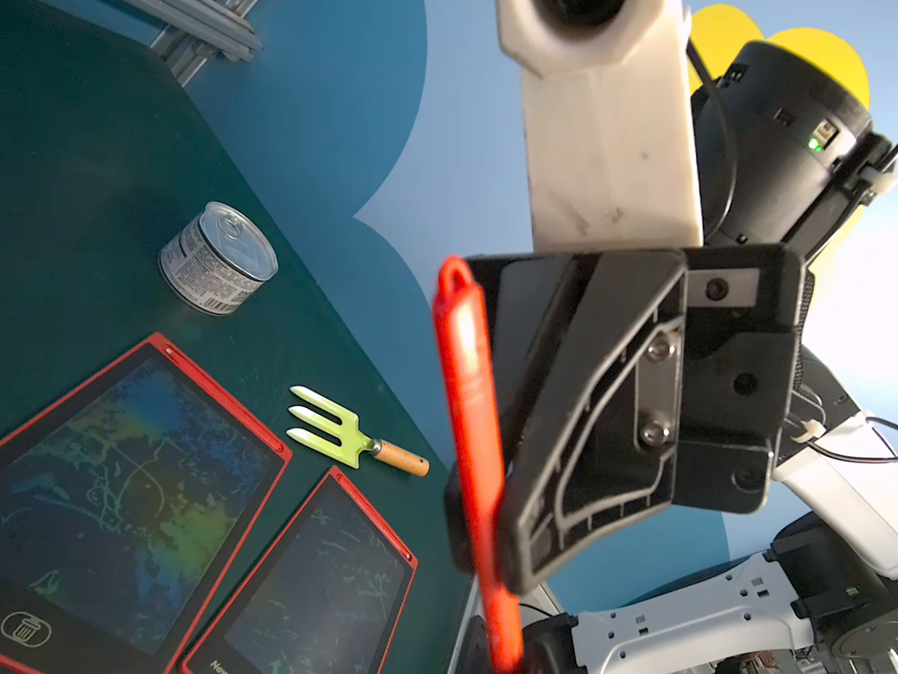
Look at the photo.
(1) How far to the left or right of where the gripper is pointing is the tin can (inches)?
Solution: left by 9.8 in
(2) Depth reading at the tin can (inches)?
Solution: 15.1 in
(3) Vertical offset of the tin can w.r.t. gripper axis, tool frame. In inches, please.
Solution: up by 0.5 in
